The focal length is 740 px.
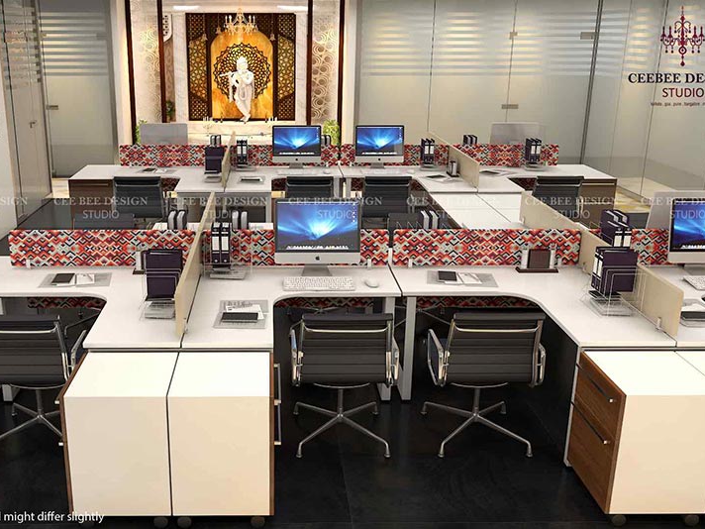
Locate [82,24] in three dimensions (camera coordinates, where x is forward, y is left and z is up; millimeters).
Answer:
(11258, 4100, 3649)

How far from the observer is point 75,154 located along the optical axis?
38.0 ft

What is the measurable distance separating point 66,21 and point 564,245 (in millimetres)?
8988

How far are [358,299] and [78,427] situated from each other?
2369 mm

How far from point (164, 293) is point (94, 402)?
1114 millimetres

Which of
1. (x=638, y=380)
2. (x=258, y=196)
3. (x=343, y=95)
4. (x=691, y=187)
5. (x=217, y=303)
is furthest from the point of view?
(x=343, y=95)

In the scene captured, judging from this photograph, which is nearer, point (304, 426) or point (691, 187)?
point (304, 426)

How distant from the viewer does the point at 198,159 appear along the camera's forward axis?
30.0 feet

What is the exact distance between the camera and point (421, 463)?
14.4 feet

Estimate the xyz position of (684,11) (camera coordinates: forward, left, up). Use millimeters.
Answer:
(10039, -4502, 3429)

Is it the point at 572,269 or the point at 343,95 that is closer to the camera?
the point at 572,269

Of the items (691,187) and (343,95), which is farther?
(343,95)

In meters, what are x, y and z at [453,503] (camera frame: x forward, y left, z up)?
(4.00, -0.55, -1.29)

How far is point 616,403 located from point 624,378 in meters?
0.16

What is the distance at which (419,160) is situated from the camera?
31.3ft

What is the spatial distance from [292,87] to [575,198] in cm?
642

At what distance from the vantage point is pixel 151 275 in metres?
4.49

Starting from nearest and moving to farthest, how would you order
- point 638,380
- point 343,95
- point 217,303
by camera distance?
point 638,380 → point 217,303 → point 343,95

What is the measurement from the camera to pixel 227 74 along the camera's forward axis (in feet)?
43.5

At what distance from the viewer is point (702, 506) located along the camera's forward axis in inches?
150

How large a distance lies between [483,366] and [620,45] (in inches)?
343

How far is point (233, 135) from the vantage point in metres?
9.54

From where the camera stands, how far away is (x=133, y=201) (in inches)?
308
